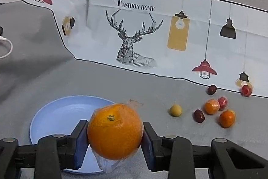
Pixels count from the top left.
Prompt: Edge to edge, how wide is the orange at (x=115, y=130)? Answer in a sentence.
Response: The breadth of the orange at (x=115, y=130) is about 3.3 centimeters.

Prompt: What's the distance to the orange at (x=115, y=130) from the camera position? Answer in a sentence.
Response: In this image, the depth of the orange at (x=115, y=130) is roughly 12.2 centimeters.

